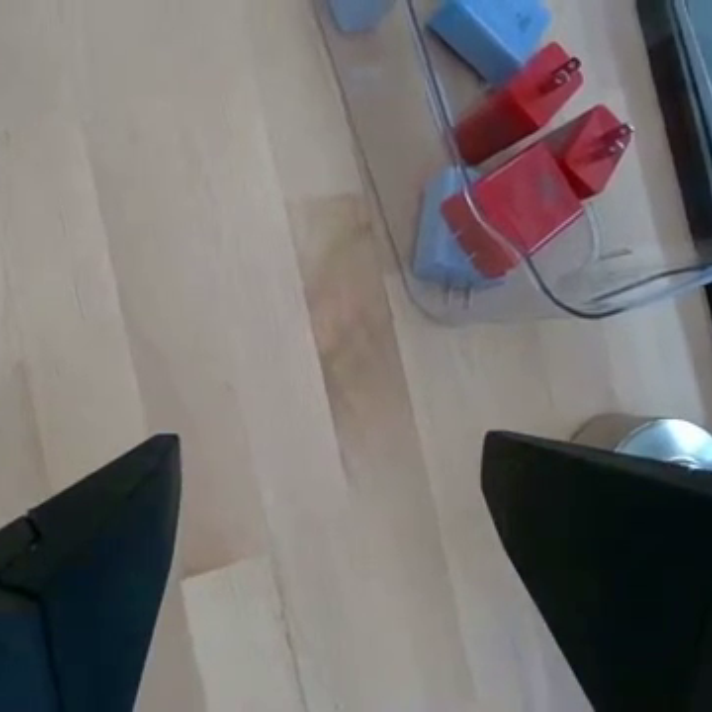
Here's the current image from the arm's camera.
The width across the red plug-shaped block at (517, 109) works out to 3 centimetres.
The vector from the red plug block at (527, 200) to the red plug-shaped block at (517, 109) has a length of 5 centimetres.
The red plug block at (527, 200) is approximately 6 centimetres in width.
